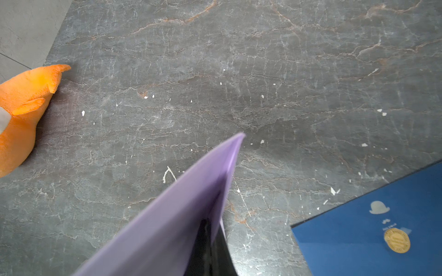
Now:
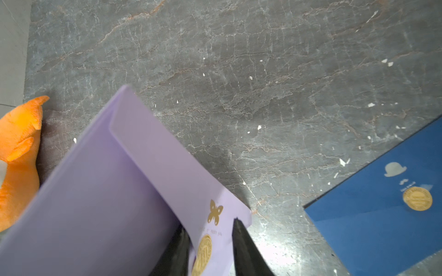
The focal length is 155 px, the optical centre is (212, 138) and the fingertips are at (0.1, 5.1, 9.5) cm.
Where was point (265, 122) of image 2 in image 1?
[268, 138]
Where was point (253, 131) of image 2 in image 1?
[256, 144]
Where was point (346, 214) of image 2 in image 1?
[330, 242]
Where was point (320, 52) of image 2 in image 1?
[326, 89]
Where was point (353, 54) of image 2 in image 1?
[354, 98]
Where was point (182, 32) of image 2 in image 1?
[209, 43]
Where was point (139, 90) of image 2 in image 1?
[158, 82]
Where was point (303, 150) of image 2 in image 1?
[298, 172]
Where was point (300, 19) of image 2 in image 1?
[313, 59]
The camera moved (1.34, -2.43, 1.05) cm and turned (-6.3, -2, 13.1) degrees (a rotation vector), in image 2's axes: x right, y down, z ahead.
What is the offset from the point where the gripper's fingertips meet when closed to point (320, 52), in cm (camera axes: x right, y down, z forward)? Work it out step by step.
Match in image 1: (326, 89)
Lens distortion: small, but non-square pixels can throw off triangulation
Estimated depth ≈ 20.9 cm
Right of the camera ≈ 14.5 cm
Down from the camera ≈ -10.9 cm
From the fingertips = (right, down, depth) - fingertips = (14.5, -10.9, 20.9) - (0.1, 5.1, 9.5) = (14.4, -16.0, 11.4) cm
If I closed now, would that point be between the fingertips? no
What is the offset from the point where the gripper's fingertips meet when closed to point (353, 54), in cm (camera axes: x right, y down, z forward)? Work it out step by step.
Match in image 1: (354, 98)
Lens distortion: small, but non-square pixels can throw off triangulation
Estimated depth ≈ 20.1 cm
Right of the camera ≈ 18.3 cm
Down from the camera ≈ -10.2 cm
From the fingertips = (right, down, depth) - fingertips = (18.3, -10.2, 20.1) - (0.1, 5.1, 9.5) = (18.2, -15.3, 10.6) cm
If I closed now, would that point be between the fingertips? no
